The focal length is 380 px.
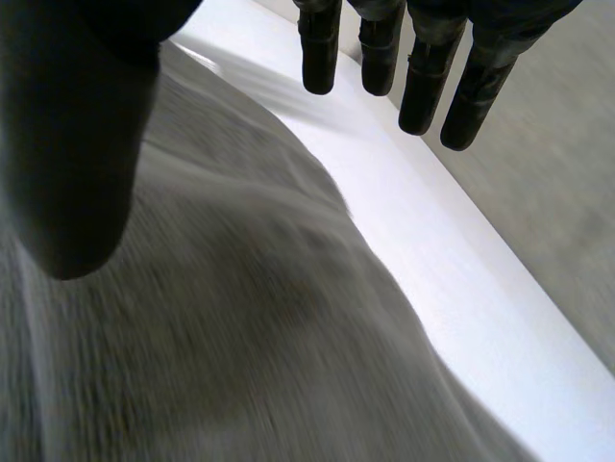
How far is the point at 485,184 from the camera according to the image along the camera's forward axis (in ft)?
2.130

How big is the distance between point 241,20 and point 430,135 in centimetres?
39.7

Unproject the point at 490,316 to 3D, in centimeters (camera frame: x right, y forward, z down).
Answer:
(19.8, 40.0, 9.4)

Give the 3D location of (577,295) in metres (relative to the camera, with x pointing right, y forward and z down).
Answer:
(0.394, 0.541, 0.098)

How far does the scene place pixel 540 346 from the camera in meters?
0.426

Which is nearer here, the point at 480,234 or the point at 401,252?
the point at 401,252

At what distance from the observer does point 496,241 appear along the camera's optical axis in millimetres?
593

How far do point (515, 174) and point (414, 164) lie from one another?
0.560 feet

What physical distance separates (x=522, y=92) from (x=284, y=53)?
392mm

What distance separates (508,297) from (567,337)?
0.391ft

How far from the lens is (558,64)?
0.579 metres

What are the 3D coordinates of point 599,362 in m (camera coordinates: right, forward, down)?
(0.397, 0.505, 0.181)

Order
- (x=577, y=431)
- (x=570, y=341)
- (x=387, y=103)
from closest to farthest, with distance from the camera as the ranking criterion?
1. (x=577, y=431)
2. (x=570, y=341)
3. (x=387, y=103)

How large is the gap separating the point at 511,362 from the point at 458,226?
0.215 metres

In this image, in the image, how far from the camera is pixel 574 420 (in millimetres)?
359

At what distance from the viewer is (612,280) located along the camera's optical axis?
0.513m

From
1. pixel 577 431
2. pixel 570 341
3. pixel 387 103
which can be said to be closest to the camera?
pixel 577 431

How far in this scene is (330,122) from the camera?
50.4cm

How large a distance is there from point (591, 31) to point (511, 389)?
0.541 metres

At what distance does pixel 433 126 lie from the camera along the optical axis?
72.4 cm

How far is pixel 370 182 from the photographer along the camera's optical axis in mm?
453

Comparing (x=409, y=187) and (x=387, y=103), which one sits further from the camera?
(x=387, y=103)
